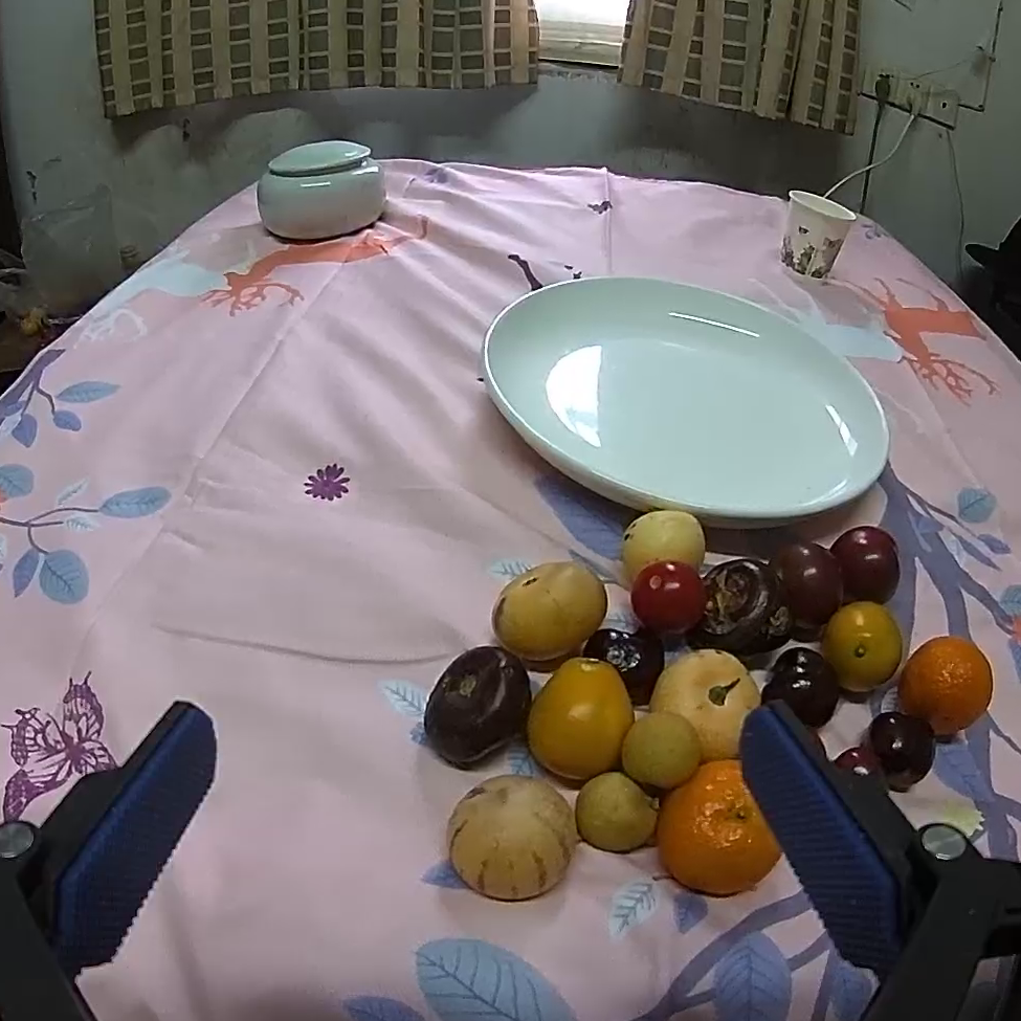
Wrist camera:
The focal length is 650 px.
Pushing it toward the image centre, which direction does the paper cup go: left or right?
Left.
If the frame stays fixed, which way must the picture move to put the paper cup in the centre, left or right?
Left.
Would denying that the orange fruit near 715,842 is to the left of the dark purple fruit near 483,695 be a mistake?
No.
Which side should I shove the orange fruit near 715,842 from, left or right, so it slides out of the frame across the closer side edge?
Left.
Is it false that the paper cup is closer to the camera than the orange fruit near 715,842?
Yes.
